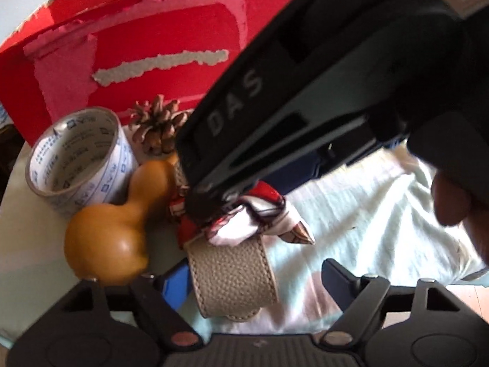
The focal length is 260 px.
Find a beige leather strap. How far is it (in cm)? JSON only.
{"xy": [234, 283], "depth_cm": 13.2}
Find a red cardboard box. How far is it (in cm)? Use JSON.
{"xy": [118, 41], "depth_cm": 15.8}
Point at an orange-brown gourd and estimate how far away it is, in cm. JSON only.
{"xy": [105, 237], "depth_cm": 12.7}
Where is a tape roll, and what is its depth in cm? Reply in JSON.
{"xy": [82, 162], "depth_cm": 20.2}
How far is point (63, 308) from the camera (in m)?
0.064
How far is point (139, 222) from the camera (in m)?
0.152
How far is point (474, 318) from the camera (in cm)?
5.4
